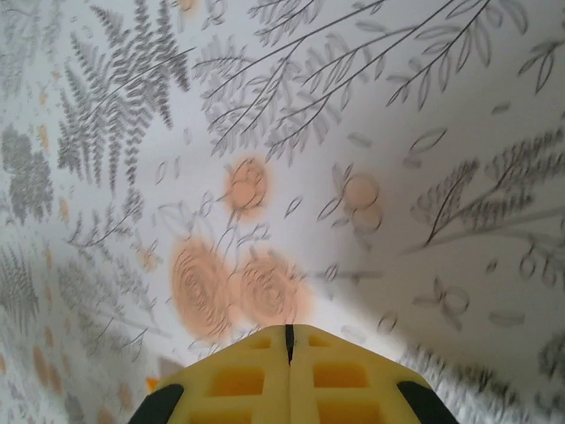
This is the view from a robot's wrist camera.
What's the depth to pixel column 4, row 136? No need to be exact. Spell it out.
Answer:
thirty-two centimetres
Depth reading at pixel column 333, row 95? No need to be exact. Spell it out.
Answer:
ten centimetres
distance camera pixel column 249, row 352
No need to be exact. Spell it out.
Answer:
seven centimetres
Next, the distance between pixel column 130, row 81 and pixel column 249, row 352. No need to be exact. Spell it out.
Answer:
fifteen centimetres
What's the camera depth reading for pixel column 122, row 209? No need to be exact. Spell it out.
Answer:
nineteen centimetres
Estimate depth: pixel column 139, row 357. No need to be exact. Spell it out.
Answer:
twenty centimetres
